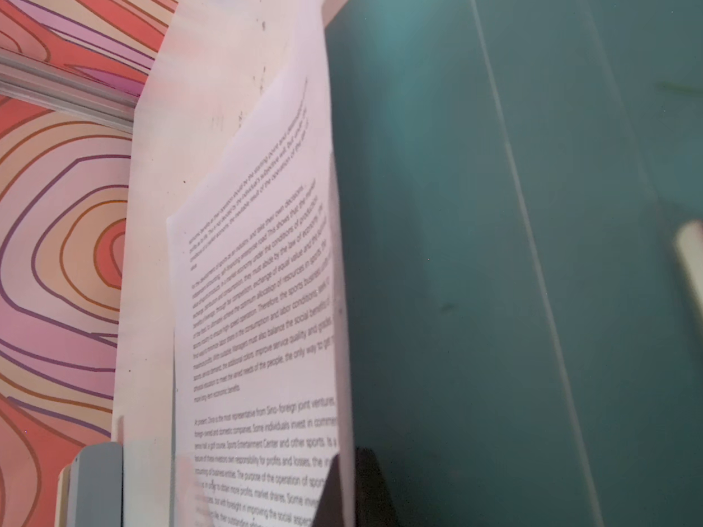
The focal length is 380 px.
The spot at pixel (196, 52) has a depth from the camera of twenty-nine centimetres.
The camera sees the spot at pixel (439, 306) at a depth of nine centimetres.
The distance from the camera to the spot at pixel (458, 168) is nine centimetres.
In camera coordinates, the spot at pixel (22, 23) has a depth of forty centimetres.
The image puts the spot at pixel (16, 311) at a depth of forty-one centimetres.
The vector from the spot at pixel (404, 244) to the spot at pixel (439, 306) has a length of two centimetres.
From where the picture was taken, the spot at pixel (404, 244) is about ten centimetres away.
